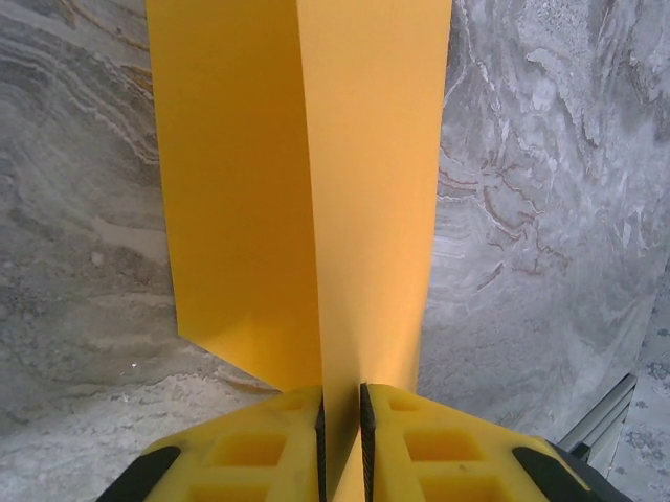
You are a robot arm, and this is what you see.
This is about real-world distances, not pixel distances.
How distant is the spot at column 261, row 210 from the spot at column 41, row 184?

4.3cm.

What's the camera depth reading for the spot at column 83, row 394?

9.2cm.

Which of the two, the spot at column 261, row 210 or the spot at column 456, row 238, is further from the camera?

The spot at column 456, row 238.

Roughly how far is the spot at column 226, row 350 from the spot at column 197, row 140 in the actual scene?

4.7cm.

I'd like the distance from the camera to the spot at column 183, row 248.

9.2cm.

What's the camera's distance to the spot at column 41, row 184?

7.7cm.

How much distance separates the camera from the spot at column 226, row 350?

9.4cm.

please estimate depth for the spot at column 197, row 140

7.9cm.

